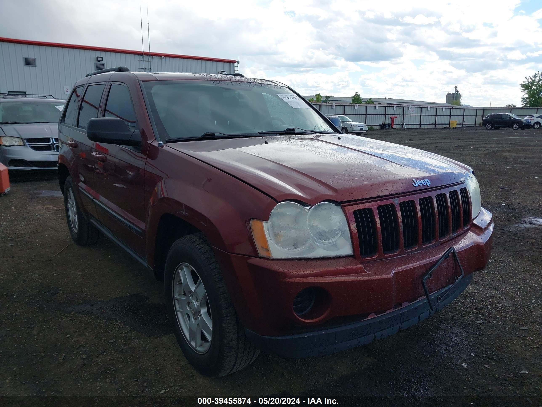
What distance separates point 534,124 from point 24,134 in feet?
149

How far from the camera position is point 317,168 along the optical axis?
2.29m

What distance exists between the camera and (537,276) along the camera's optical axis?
3.73 metres

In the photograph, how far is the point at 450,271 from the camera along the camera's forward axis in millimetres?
2258

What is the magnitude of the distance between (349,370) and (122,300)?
6.27ft

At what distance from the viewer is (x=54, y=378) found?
2396 millimetres

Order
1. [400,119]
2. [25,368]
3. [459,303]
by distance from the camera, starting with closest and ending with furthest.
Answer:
[25,368] < [459,303] < [400,119]

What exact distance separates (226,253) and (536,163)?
1300 centimetres

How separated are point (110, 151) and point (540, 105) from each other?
92.7 metres

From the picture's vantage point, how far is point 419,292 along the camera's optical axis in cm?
209

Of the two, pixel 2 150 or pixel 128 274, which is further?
pixel 2 150

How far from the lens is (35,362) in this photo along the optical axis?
2557 mm

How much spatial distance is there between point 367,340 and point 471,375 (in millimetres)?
860

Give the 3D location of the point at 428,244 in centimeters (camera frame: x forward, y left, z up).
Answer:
(225, -85, -22)

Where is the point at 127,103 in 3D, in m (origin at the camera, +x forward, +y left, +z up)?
(3.22, 1.11, 0.77)

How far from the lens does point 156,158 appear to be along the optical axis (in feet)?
8.71

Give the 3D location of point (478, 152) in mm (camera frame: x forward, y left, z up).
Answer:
(15898, -7875, 1940)

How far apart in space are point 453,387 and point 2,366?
263 cm

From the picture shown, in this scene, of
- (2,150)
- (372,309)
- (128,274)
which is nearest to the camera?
(372,309)

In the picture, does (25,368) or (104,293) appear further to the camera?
(104,293)

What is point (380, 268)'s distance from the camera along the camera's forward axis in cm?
198

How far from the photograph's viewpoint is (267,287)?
1.84 meters

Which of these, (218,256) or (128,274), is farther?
(128,274)
